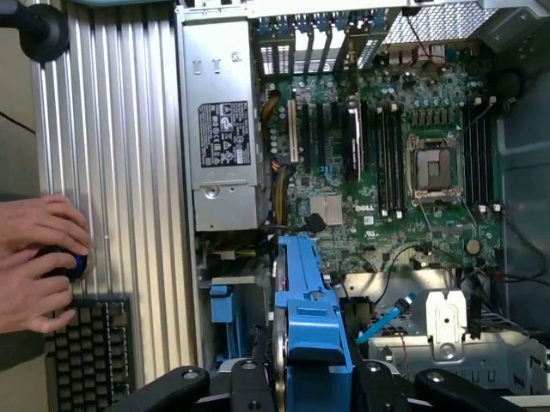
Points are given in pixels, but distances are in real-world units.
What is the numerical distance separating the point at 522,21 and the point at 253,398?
45.9 cm

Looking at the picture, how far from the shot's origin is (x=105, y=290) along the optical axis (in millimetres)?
523

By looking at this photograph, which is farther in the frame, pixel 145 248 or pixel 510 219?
pixel 145 248

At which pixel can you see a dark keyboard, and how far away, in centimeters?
[87,355], 48.9 centimeters

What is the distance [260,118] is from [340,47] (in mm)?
127

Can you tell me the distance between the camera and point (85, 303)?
500mm

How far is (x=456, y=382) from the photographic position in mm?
91

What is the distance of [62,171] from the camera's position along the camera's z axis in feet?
1.713

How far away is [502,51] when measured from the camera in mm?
442

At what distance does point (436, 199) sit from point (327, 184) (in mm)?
154

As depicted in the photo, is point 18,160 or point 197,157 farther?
point 18,160

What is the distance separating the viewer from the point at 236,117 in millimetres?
338

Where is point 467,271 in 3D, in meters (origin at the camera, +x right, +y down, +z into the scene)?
(0.284, 0.091, 0.495)

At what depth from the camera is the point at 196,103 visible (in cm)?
33.8

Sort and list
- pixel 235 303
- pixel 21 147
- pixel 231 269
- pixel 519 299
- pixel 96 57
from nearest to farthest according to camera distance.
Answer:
pixel 235 303 < pixel 231 269 < pixel 519 299 < pixel 96 57 < pixel 21 147

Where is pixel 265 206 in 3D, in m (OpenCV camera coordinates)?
(-0.012, -0.004, 0.426)

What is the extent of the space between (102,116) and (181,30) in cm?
25.4

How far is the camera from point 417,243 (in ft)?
1.588
